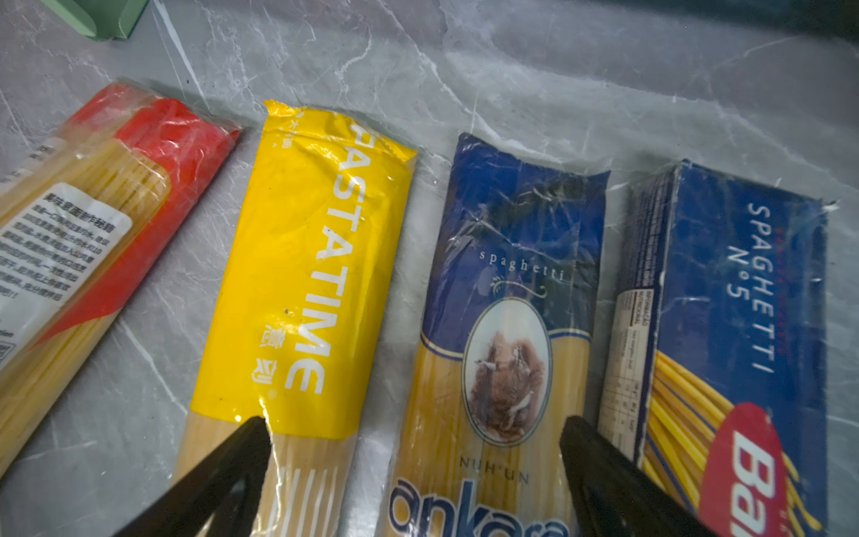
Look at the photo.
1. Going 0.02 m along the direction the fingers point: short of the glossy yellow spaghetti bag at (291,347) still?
yes
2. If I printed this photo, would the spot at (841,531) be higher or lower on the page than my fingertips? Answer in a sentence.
In the photo, the spot at (841,531) appears lower than the fingertips.
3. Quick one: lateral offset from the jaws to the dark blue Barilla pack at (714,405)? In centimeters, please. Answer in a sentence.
With respect to the gripper tips, the lateral displacement of the dark blue Barilla pack at (714,405) is 11.0 cm to the right.
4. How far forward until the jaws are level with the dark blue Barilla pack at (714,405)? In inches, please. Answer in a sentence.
The approach depth from the fingertips to the dark blue Barilla pack at (714,405) is about 0.5 in.
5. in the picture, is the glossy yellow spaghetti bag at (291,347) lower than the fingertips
No.
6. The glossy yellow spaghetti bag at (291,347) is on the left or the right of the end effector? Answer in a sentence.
The glossy yellow spaghetti bag at (291,347) lies to the gripper's left.
